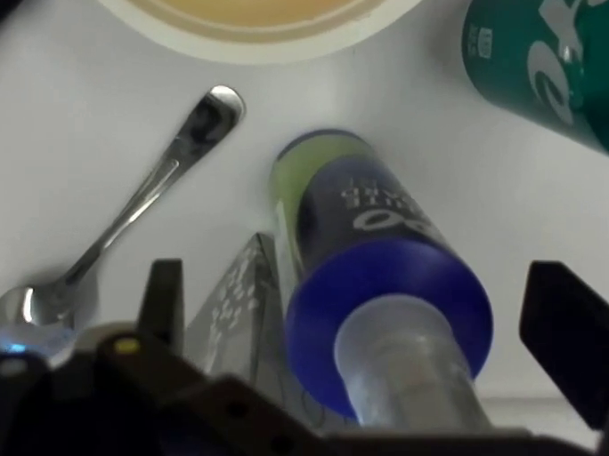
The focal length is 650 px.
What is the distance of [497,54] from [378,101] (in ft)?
0.19

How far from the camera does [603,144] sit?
191 mm

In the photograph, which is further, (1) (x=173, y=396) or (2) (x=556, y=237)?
(2) (x=556, y=237)

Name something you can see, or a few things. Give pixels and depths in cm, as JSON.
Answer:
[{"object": "slim upright cylinder", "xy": [379, 273], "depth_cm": 15.5}, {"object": "spoon", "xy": [126, 215], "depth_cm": 28.9}]

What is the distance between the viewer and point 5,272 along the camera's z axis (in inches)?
11.70

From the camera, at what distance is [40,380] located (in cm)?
10.4

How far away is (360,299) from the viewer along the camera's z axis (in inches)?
6.11

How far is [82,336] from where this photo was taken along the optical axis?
299 mm

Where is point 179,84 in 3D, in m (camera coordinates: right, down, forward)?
(-0.054, -0.061, 0.274)

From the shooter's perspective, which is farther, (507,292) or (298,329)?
(507,292)

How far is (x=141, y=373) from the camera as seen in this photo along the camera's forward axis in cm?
10.6

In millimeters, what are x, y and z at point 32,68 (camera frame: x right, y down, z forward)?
(-116, -68, 265)

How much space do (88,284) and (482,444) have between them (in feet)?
0.79

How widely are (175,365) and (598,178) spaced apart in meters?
0.25

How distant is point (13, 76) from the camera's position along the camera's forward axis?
0.27 m

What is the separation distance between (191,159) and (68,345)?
111 mm

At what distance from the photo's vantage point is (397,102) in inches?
11.24

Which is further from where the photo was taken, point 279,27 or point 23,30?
point 23,30
